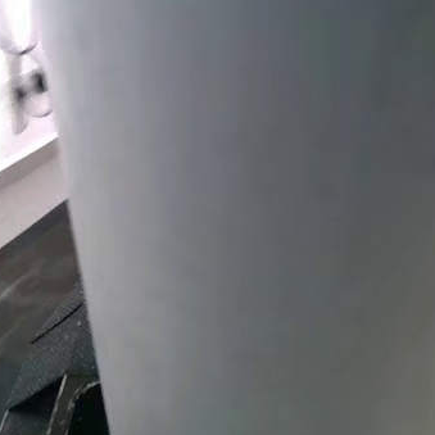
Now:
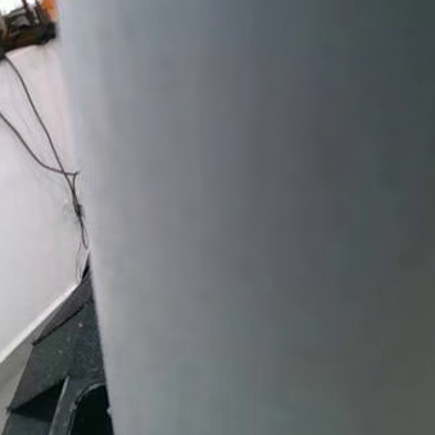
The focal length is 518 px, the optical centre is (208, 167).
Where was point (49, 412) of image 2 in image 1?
on the gripper
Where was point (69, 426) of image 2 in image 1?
on the gripper
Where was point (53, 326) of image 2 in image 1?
on the gripper
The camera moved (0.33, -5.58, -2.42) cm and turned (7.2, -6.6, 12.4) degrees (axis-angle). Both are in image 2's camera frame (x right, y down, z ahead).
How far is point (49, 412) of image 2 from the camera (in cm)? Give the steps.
Same point in image 1: it moves with the camera, so can't triangulate
Depth by eye ≈ 6.6 cm
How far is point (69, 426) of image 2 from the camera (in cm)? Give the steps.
Same point in image 1: it moves with the camera, so can't triangulate
Depth by eye ≈ 6.3 cm
